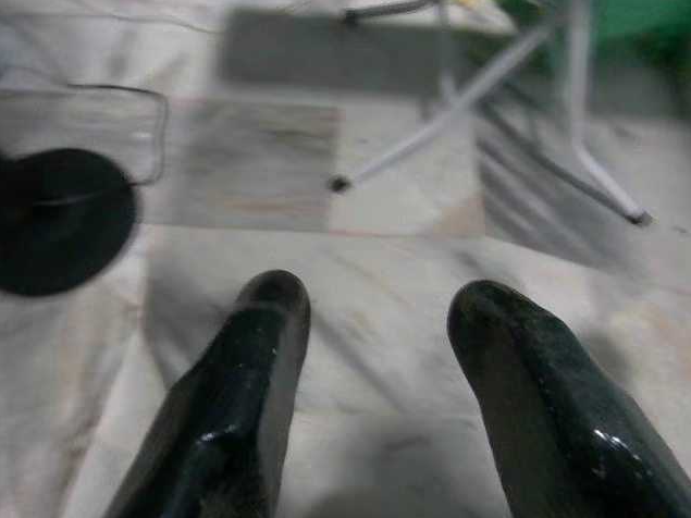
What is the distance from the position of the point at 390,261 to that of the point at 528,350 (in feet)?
2.41

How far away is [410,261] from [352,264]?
107 mm

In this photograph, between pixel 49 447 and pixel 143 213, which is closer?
pixel 49 447

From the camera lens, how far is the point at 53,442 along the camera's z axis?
2.126 ft

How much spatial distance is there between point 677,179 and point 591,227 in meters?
0.24

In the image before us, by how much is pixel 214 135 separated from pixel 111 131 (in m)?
0.20

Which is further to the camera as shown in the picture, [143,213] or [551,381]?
[143,213]

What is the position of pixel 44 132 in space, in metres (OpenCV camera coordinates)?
(-0.589, -0.248, 0.865)

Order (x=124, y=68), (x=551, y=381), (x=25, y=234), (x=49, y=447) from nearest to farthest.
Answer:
(x=551, y=381) → (x=49, y=447) → (x=25, y=234) → (x=124, y=68)

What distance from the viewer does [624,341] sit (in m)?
0.77

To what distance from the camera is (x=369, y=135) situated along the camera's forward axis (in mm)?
899

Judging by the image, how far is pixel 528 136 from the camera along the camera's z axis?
925mm

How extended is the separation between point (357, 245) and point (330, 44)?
501 millimetres

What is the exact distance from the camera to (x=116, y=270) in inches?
30.74

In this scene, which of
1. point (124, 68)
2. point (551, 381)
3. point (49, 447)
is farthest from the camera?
point (124, 68)

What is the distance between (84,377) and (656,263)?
102.8 cm

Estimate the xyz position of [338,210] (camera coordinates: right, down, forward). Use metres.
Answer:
(-0.012, -0.091, 0.834)

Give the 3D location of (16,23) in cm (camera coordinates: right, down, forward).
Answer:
(-71.2, -51.1, 96.3)

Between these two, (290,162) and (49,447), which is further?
(290,162)

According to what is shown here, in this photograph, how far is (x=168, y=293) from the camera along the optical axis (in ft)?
2.51

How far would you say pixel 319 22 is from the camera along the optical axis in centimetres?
102.4

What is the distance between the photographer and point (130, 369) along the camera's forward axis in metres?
0.70

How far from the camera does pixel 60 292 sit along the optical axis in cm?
75.8
